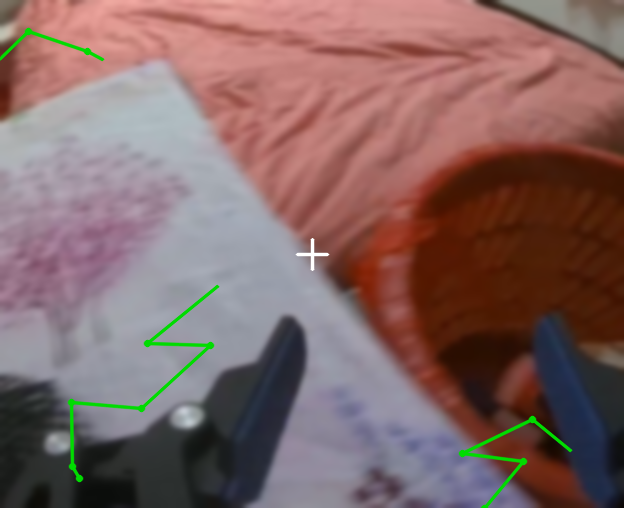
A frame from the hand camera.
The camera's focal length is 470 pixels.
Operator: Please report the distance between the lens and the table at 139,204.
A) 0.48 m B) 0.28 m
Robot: B) 0.28 m
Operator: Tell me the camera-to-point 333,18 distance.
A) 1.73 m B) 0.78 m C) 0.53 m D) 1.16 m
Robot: D) 1.16 m
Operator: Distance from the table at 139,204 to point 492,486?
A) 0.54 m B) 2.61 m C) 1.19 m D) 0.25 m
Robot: D) 0.25 m
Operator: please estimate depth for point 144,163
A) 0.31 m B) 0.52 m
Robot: A) 0.31 m
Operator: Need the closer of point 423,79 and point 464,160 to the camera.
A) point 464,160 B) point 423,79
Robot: A) point 464,160
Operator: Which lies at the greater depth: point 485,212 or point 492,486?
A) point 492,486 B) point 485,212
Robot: B) point 485,212
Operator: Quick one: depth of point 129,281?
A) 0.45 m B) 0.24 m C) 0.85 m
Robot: B) 0.24 m
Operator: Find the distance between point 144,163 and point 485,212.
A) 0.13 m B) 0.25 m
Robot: B) 0.25 m
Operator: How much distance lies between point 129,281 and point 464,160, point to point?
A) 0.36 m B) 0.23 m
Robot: B) 0.23 m
